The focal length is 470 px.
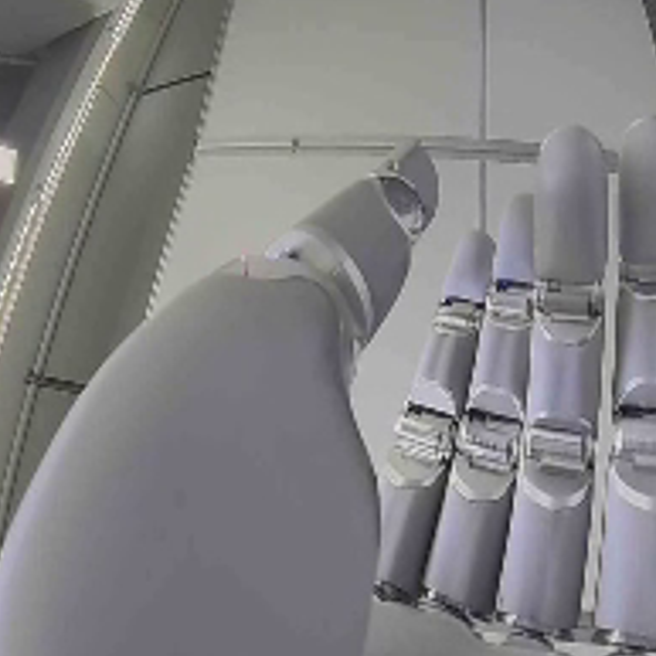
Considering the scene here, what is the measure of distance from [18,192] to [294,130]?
93.7cm

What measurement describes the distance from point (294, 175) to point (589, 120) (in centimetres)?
74.9

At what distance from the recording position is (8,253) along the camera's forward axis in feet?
4.155

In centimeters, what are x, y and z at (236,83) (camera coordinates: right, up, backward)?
(-28.6, 61.0, -135.4)

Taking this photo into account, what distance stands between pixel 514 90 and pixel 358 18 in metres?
0.499

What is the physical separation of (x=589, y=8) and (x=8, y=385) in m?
2.080

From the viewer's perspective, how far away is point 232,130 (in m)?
1.307

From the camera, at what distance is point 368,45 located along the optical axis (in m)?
1.213

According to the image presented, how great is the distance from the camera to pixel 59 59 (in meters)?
1.467

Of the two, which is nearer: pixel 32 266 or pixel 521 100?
pixel 521 100

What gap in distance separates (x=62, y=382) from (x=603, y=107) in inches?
71.54

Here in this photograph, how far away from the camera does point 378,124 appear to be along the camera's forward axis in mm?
1141

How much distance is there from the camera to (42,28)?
1.349m

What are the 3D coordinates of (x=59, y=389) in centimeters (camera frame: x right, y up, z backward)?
(-97.3, -17.6, -151.2)

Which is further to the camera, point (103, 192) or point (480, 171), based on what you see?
point (103, 192)

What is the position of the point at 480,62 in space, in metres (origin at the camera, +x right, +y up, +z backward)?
(0.393, 0.548, -1.084)

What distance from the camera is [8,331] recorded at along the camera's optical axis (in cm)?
141.2

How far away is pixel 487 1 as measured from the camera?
112.0cm

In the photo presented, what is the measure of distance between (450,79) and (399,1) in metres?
0.295

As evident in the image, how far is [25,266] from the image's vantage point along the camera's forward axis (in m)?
1.347
